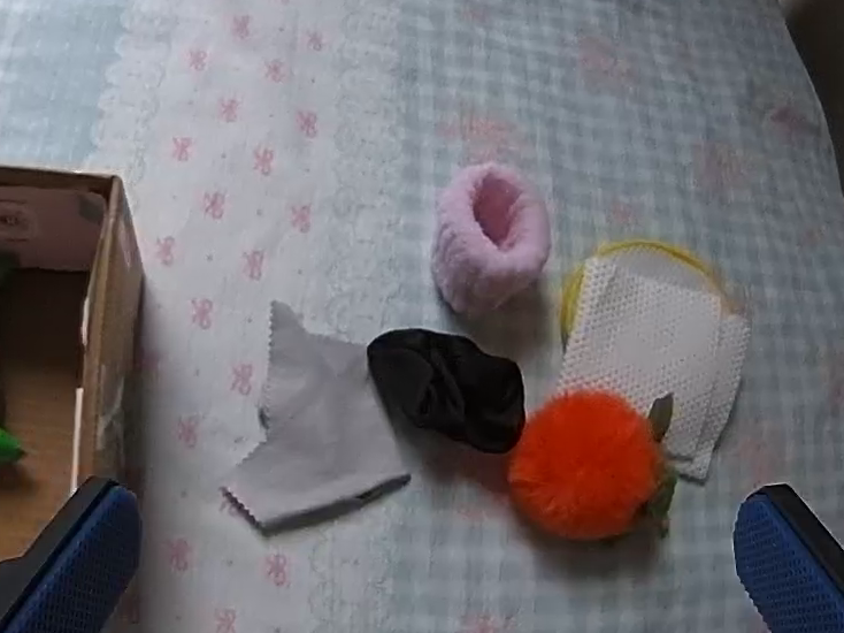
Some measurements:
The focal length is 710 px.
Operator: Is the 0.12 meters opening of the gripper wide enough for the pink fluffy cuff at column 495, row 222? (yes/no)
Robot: yes
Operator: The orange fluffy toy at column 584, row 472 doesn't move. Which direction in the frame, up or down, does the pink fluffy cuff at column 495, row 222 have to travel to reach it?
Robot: down
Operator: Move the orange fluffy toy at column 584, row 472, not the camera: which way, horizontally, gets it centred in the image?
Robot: left
